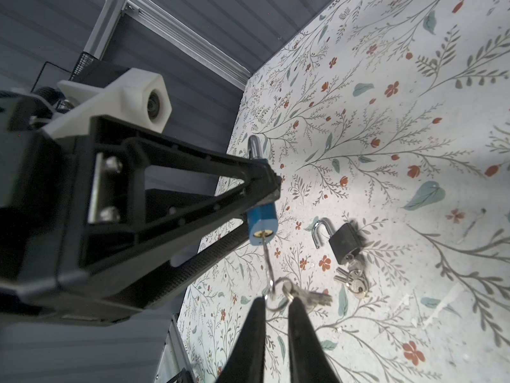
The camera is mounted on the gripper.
<question>Switching sharp focus from the blue padlock located at x=263, y=219 to the spare key located at x=314, y=298, should the focus distance move nearer or farther?</question>
<answer>farther</answer>
<question>If a flash went off at the camera, which object would its light reach last, the blue padlock located at x=263, y=219 or the spare key located at x=314, y=298?</question>
<answer>the spare key</answer>
